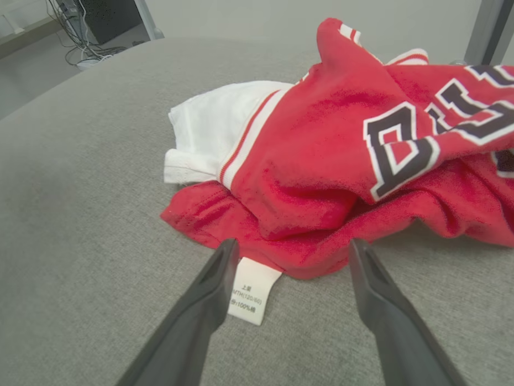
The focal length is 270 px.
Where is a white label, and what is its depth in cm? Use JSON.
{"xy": [255, 280], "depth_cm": 14.8}
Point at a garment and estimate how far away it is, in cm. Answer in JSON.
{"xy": [308, 180], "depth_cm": 12.3}
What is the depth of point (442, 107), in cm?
13.0
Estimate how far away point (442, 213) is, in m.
0.113
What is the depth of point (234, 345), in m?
0.134
